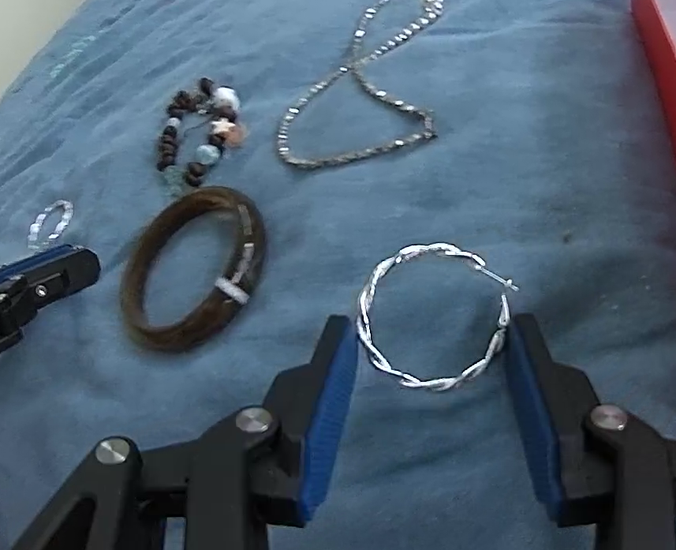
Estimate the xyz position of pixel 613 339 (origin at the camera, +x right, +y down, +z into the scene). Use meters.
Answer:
(0.068, 0.019, 0.108)

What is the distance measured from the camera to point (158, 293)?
19.8 centimetres

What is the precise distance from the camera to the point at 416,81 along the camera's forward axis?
19.1 centimetres

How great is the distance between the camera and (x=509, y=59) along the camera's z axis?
17.5 cm

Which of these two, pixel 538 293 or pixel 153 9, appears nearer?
pixel 538 293

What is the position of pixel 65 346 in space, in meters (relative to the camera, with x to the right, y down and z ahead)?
(-0.137, 0.040, 0.213)

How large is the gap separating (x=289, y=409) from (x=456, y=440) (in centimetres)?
4.9

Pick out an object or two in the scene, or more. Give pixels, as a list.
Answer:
- twisted silver hoop (431, 384)

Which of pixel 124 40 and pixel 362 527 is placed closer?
pixel 362 527

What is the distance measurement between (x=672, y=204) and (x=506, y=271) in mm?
55

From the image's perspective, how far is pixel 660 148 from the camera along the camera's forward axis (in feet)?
0.412

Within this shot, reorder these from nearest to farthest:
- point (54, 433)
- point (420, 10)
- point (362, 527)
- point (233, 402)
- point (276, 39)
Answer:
point (362, 527)
point (233, 402)
point (54, 433)
point (420, 10)
point (276, 39)

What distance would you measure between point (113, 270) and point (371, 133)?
0.140 m

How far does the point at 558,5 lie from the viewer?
0.612 feet

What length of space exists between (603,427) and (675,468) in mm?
15

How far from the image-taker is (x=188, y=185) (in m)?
0.225

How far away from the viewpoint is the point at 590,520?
0.065m

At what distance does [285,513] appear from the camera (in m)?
0.075
